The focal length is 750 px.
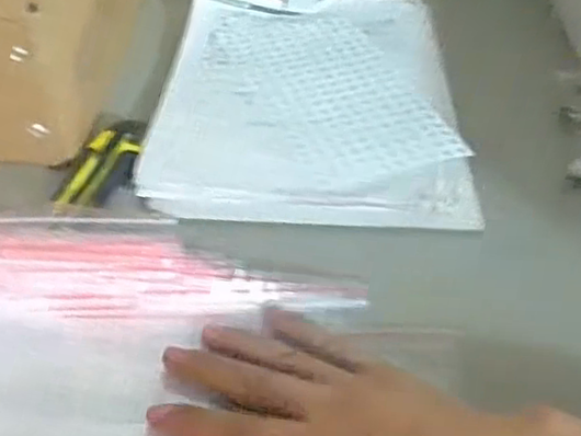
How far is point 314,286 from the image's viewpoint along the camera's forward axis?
0.47 m

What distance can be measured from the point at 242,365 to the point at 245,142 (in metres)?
0.22

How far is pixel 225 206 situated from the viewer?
0.52 metres

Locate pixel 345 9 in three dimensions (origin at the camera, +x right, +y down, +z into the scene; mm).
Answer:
(51, -199, 734)

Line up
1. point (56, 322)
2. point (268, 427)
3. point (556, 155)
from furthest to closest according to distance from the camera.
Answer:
point (556, 155), point (56, 322), point (268, 427)

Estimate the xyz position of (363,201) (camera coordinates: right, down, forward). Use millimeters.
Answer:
(49, -11, 520)

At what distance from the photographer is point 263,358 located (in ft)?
1.31

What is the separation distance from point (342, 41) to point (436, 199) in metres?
0.22

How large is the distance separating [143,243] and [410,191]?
0.19m

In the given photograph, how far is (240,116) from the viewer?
595 mm

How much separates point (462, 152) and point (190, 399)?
0.943ft

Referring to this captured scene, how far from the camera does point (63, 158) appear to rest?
542 millimetres

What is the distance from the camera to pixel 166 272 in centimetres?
44.2

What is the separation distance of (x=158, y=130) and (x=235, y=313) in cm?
18.7

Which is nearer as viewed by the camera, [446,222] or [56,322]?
[56,322]

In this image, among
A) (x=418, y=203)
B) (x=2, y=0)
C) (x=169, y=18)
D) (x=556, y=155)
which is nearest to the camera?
(x=2, y=0)

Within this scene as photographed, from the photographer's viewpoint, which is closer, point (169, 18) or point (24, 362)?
point (24, 362)

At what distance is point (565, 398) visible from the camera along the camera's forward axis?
1.280ft

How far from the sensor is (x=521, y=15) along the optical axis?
2.848ft

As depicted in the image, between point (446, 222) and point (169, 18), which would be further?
point (169, 18)

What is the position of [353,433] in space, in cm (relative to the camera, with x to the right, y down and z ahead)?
(3.0, 10.3, 36.0)

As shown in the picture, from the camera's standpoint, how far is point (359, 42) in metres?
0.69

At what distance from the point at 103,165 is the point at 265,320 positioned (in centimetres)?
18.3
